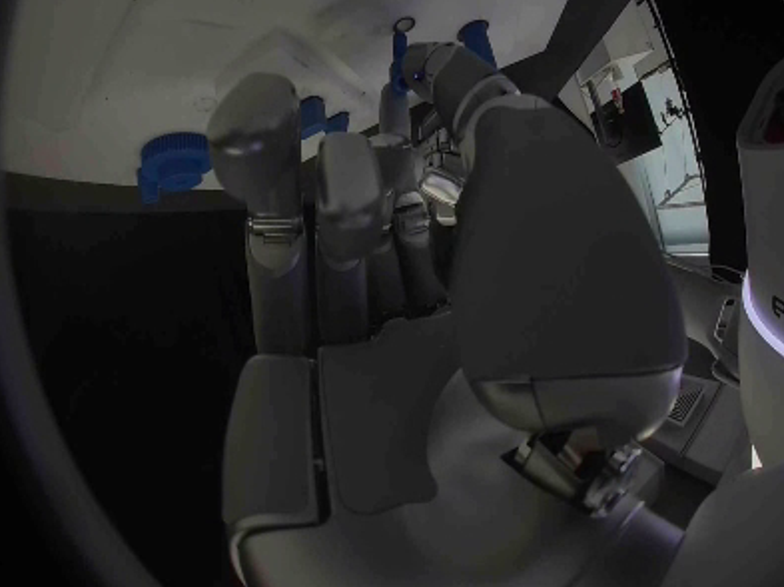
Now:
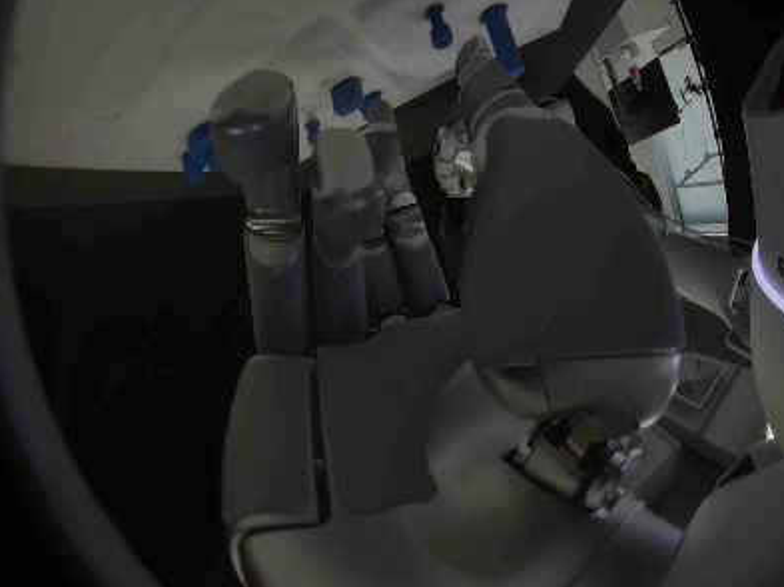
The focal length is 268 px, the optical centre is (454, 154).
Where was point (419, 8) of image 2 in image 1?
[387, 21]
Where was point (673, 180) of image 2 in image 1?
[653, 201]
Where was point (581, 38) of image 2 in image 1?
[566, 61]
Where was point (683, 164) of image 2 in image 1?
[663, 186]
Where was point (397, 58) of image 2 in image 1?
[365, 77]
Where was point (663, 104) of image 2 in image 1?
[644, 128]
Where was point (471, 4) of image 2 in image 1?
[447, 19]
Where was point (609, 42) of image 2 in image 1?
[593, 66]
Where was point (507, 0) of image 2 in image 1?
[488, 17]
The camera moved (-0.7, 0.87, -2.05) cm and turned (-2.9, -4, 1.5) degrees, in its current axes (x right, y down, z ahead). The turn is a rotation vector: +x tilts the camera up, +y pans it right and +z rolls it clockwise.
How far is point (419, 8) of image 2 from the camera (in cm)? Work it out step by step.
Match in image 1: (387, 21)
Lens distortion: too large to triangulate
Depth ≈ 15.1 cm
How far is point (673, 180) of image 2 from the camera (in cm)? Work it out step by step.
Match in image 1: (653, 201)
Lens distortion: too large to triangulate
Depth ≈ 288.7 cm
